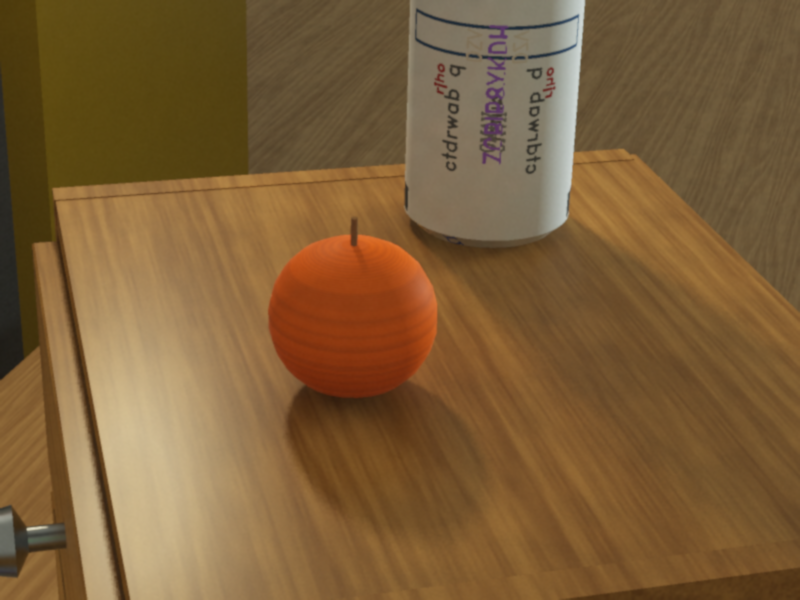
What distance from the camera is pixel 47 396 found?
0.72m

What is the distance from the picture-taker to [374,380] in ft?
1.91

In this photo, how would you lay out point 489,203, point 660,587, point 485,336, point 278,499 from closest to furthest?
1. point 660,587
2. point 278,499
3. point 485,336
4. point 489,203

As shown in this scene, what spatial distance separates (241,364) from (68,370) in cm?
7.4

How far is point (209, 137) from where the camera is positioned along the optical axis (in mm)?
2170

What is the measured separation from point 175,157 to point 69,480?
1.52m

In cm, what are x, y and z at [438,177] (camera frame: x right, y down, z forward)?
(1.6, -5.1, 71.3)

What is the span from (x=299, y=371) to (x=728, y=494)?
15.1 cm

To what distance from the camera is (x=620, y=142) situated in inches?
150.82

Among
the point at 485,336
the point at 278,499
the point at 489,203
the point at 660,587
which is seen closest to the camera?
the point at 660,587

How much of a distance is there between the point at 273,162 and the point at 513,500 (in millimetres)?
3154

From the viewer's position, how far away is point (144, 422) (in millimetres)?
585

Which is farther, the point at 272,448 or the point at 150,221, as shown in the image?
the point at 150,221

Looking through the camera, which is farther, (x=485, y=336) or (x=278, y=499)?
(x=485, y=336)

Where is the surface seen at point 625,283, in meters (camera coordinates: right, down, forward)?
(0.092, -0.007, 0.696)

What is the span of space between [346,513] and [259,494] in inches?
1.18

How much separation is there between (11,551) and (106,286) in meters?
0.11

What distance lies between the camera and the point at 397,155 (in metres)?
3.72

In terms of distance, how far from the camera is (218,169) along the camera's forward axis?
221.6 centimetres

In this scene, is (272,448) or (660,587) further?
(272,448)

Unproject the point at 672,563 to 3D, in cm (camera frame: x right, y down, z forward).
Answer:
(8.3, 8.0, 51.6)

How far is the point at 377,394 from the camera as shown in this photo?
0.59m

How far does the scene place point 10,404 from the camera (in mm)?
1403
